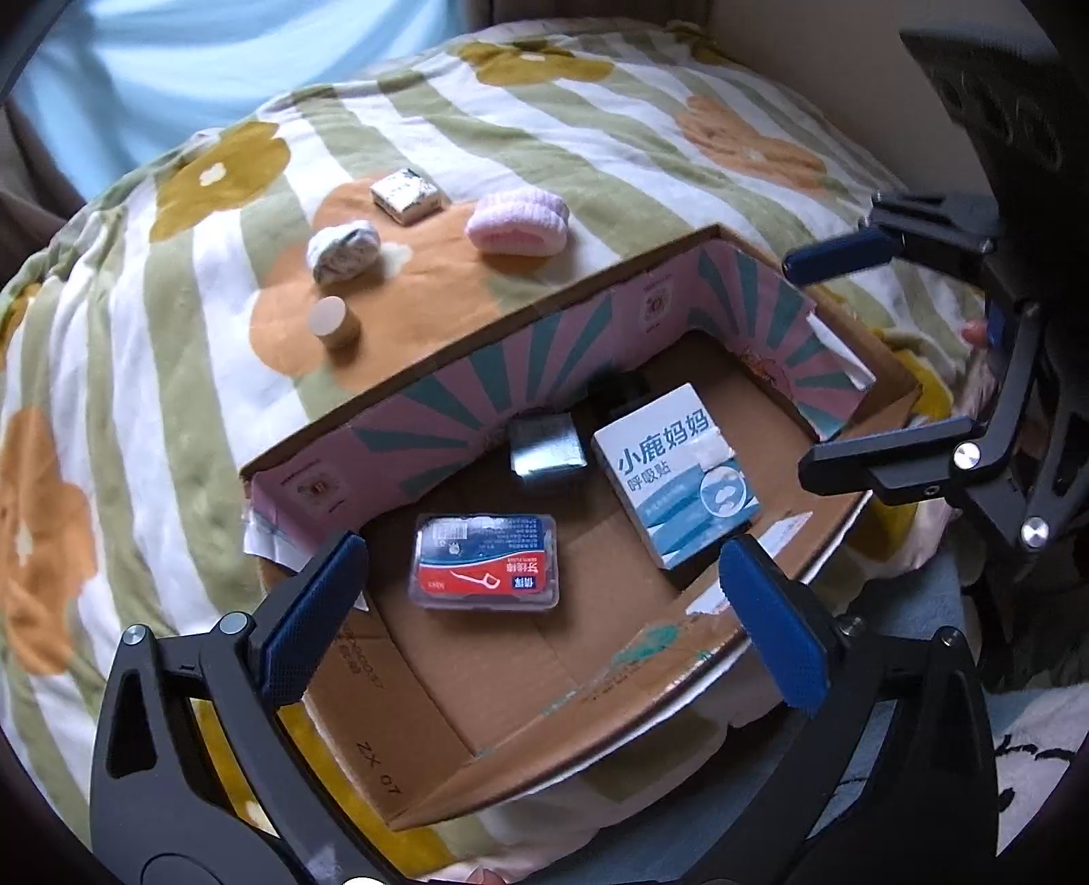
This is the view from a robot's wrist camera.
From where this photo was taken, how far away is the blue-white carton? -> 22.7 cm
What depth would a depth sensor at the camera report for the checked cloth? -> I'd need a view that shows the checked cloth, and this one doesn't.
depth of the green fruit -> No green fruit in view, so I can't say.
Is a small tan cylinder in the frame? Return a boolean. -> True
